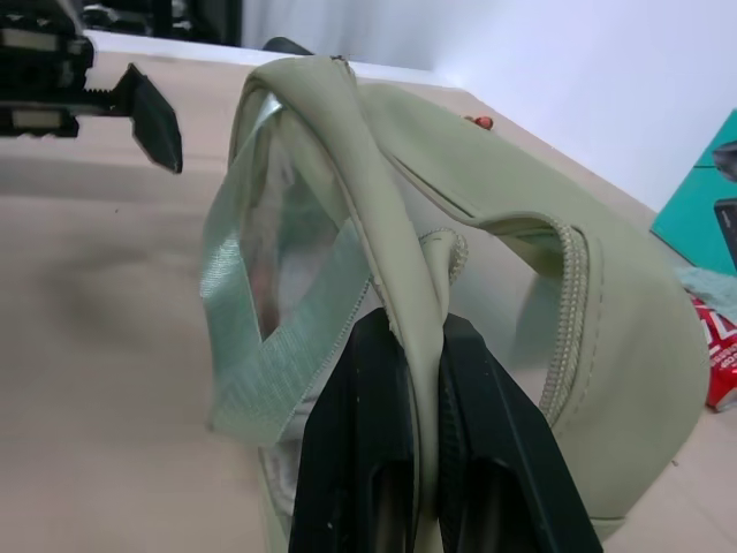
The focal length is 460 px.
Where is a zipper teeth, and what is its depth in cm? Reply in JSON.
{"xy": [564, 363], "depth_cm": 8.3}
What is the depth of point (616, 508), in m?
0.100
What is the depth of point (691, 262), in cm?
51.9
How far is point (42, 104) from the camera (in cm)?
22.5
